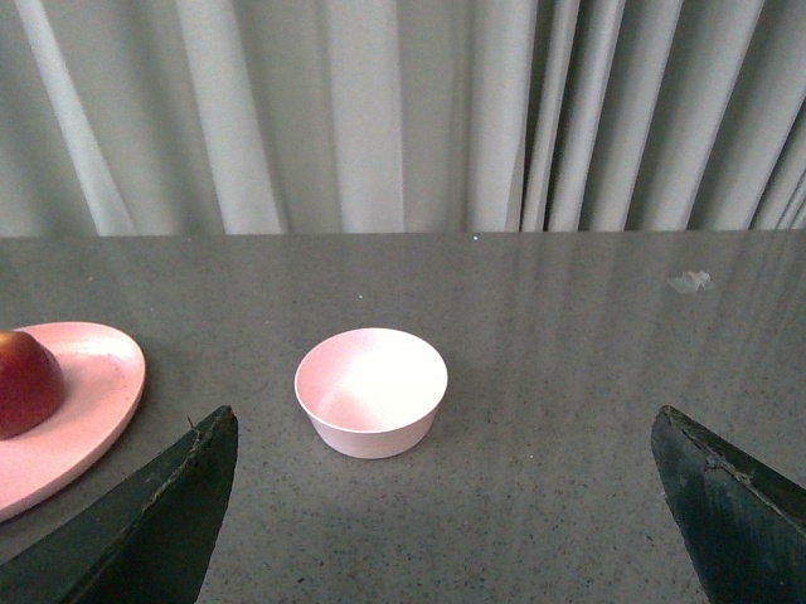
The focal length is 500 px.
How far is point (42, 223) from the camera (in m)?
0.763
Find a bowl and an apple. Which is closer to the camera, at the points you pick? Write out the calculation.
Bowl: pixel (370, 384), depth ≈ 45.9 cm
Apple: pixel (32, 378), depth ≈ 39.9 cm
Comparison: 39.9 < 45.9
Closer: apple
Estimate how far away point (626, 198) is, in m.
0.683
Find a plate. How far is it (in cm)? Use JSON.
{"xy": [102, 361], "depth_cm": 47.9}
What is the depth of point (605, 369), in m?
0.476
